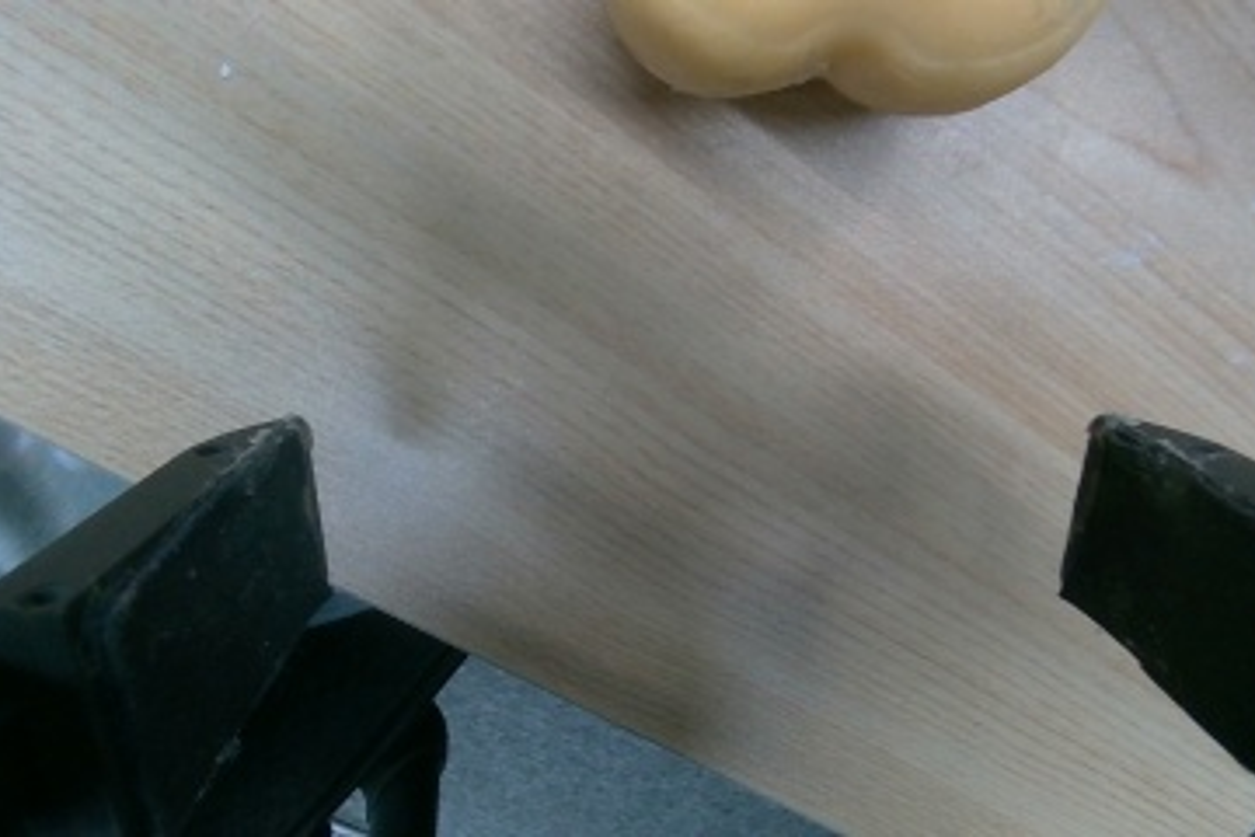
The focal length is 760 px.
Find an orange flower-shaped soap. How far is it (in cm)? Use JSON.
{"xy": [915, 57], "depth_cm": 7.6}
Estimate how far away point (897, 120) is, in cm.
10.3
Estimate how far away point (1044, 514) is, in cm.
12.3
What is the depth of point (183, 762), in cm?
6.4
